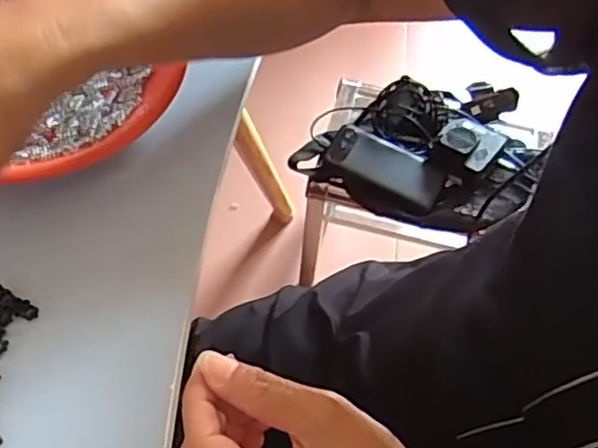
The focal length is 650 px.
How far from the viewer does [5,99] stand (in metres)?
0.285

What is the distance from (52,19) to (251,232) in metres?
0.875

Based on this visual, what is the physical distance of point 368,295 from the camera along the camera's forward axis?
1.681 ft

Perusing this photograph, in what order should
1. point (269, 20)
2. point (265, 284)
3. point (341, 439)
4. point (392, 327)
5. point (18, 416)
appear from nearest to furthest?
point (341, 439) → point (18, 416) → point (269, 20) → point (392, 327) → point (265, 284)

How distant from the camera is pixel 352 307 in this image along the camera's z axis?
50.5cm

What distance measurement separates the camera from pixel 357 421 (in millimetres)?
283

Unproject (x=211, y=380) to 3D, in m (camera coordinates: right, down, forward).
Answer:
(-0.039, 0.070, 0.288)

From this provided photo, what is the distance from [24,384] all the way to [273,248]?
80.4cm

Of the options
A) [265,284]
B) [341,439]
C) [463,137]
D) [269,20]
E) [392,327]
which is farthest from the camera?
[265,284]

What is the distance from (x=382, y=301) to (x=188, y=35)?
25.6cm

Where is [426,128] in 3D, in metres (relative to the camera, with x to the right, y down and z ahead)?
(0.168, -0.126, 0.859)

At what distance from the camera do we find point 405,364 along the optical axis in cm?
42.8

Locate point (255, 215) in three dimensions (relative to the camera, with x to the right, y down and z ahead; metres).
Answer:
(-0.078, -0.015, 1.157)

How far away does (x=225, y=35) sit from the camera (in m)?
0.373

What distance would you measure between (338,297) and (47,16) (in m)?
0.321

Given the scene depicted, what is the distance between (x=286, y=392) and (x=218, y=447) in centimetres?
3.8

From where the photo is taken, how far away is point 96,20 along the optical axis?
0.306 metres

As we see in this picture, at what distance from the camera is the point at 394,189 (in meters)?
0.807

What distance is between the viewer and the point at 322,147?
33.89 inches

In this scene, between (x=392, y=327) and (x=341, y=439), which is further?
(x=392, y=327)

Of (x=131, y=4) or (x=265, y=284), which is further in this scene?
(x=265, y=284)

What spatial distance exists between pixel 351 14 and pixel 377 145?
421 mm
